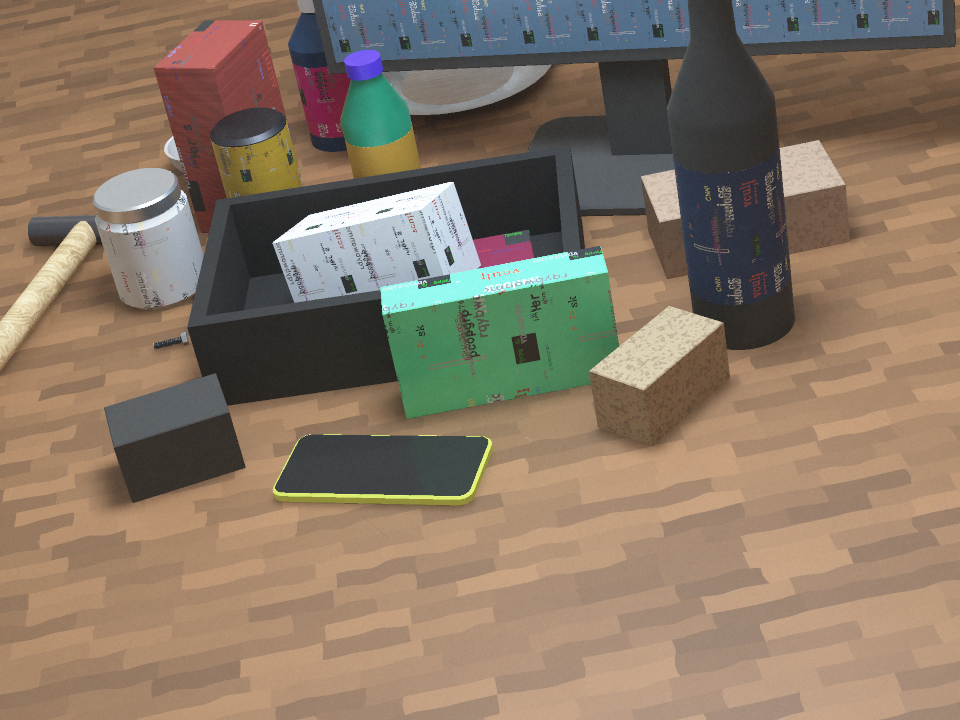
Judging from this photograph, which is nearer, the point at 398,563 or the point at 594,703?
the point at 594,703

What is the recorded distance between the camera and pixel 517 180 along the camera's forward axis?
156.6 centimetres

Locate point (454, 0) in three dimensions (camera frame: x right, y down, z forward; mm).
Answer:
(-22, -307, 1615)

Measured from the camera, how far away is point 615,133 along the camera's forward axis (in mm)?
1661

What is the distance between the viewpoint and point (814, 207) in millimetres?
1486

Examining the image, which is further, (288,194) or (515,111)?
(515,111)

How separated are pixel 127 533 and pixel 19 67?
921 mm

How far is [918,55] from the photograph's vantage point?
5.771 feet

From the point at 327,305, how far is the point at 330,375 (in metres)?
0.062

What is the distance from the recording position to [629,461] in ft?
4.319

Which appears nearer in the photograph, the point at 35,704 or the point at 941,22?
the point at 35,704

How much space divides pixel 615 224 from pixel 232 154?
1.069 ft

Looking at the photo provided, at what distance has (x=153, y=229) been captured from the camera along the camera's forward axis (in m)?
1.557

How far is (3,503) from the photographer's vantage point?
55.21 inches

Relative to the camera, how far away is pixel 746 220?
134.6cm

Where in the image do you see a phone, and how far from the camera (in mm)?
(384, 469), 1343 mm

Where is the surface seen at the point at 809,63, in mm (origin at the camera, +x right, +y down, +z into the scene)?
(311, -280, 1783)

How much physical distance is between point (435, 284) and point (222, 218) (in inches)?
10.41
